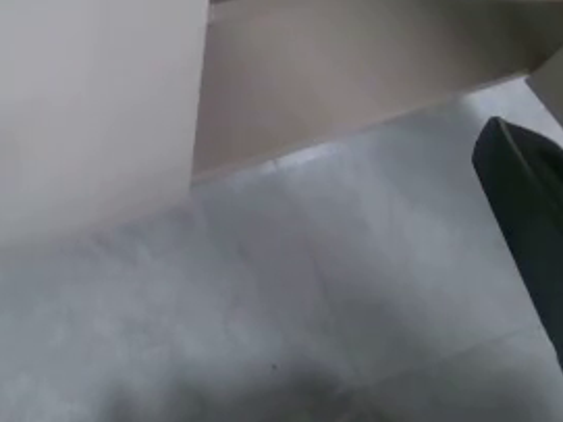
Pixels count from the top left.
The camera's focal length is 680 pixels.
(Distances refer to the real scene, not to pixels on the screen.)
Query: Calculate the distance from the point at x=304, y=416 to the point at x=474, y=9.
Result: I'd say 43.2 centimeters.
Query: What's the distance between the point at x=65, y=21 and the point at x=460, y=46?
Result: 47.4 centimeters
Query: Tell me the distance from the camera to the point at x=476, y=73.
Result: Estimated at 67.3 centimeters.
Query: what depth is the point at x=65, y=21 at
Result: Its depth is about 28.9 centimeters.
Query: From the camera, how far is the point at x=480, y=360?
Result: Around 74.1 centimeters.
Query: What depth does the camera see the point at x=474, y=9 at?
Result: 69.1 centimeters from the camera.
Query: distance camera the point at x=123, y=420
Result: Approximately 66.9 centimeters.
Query: Length of the straight line joining the point at x=123, y=420 and the point at x=480, y=360?
Result: The distance is about 36.6 centimeters.
